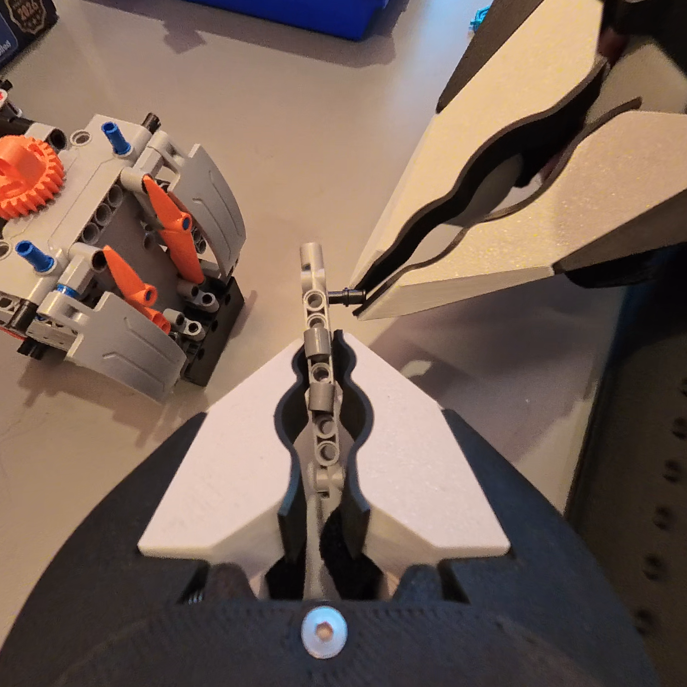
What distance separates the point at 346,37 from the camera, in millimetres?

308 mm

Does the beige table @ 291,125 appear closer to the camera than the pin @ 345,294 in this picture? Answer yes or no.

no

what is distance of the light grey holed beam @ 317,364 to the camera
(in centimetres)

11.4 cm

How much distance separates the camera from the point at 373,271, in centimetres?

13.5 cm

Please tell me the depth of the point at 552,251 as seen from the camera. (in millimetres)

109 mm

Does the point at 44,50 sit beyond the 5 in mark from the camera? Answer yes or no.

yes

